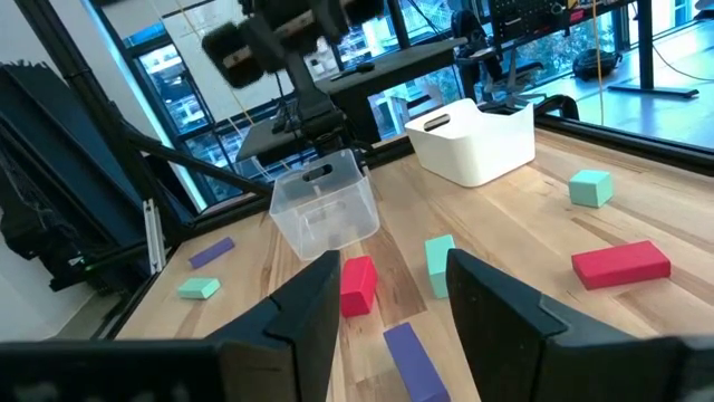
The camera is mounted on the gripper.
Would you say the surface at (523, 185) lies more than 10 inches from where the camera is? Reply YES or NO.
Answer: YES
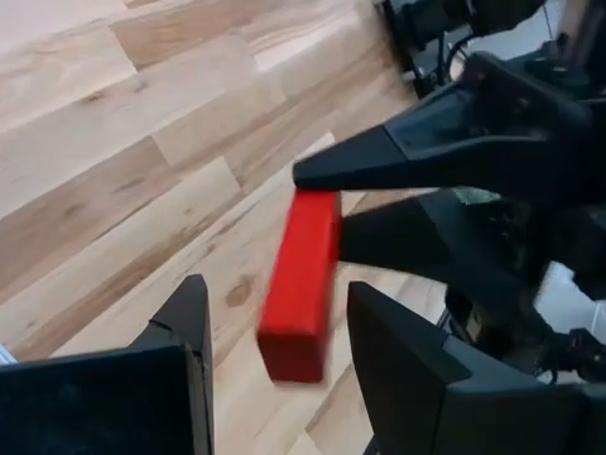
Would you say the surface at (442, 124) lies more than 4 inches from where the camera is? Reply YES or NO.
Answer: YES
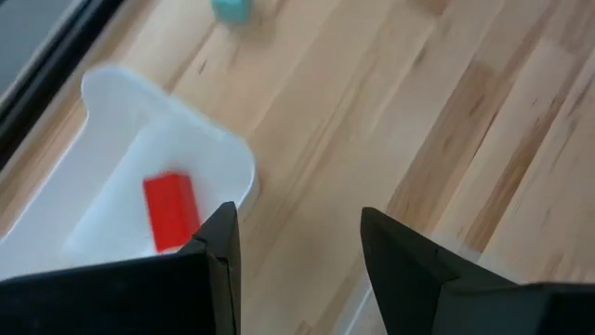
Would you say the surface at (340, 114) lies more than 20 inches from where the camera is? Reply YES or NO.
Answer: NO
